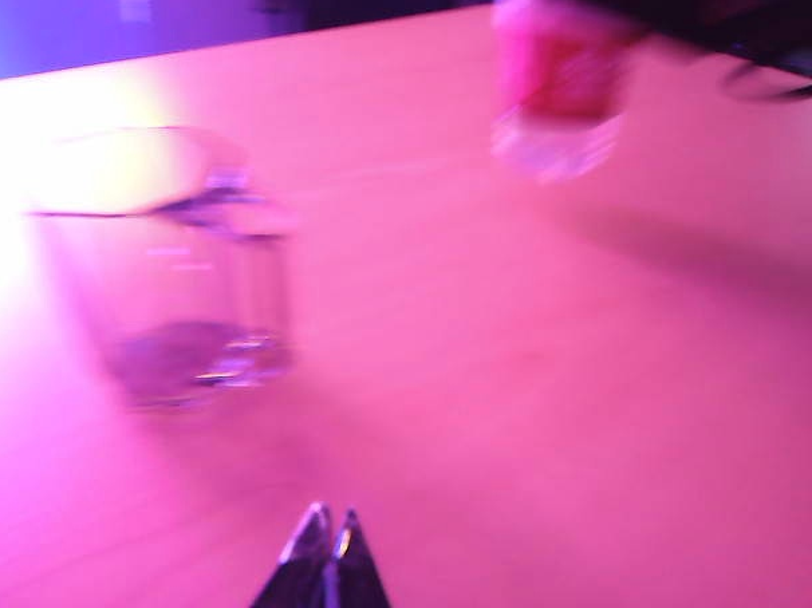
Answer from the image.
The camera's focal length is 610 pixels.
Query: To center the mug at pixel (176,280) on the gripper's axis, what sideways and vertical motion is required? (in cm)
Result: left: 7, then down: 3
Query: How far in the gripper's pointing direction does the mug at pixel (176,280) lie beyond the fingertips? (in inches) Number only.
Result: 5
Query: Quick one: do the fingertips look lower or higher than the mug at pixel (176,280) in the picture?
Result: lower
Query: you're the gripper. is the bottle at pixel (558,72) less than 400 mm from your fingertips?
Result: yes
